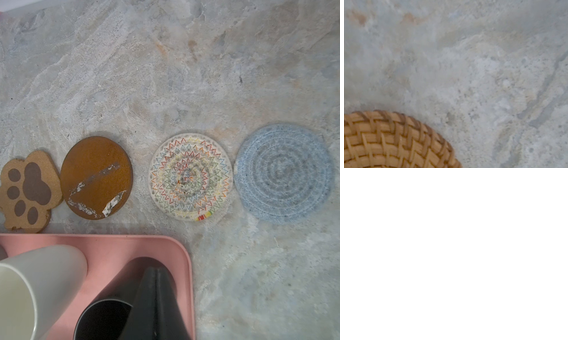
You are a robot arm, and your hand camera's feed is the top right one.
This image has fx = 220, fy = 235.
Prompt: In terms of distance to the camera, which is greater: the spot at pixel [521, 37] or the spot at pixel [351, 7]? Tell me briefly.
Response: Probably the spot at pixel [521, 37].

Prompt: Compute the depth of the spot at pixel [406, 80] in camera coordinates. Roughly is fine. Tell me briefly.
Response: Roughly 107 mm from the viewpoint.

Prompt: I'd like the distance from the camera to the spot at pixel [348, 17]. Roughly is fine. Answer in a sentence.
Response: I'd estimate 98 mm.

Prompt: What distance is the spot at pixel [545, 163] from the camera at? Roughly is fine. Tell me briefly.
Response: 141 mm from the camera.

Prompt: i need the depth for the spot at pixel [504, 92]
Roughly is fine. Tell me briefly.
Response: Roughly 135 mm.

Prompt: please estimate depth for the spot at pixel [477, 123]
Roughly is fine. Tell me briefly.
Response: Somewhere near 123 mm.

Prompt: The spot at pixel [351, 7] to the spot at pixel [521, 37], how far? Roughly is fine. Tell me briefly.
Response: About 91 mm, straight-line.

